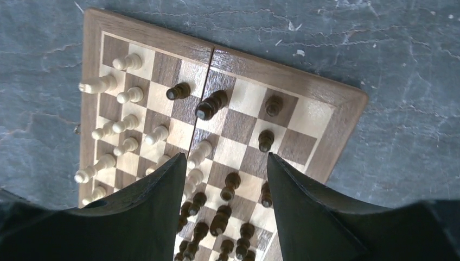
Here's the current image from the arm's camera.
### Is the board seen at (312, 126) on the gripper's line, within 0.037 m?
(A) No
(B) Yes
A

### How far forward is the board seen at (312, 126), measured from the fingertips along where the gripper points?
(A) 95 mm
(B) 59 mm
B

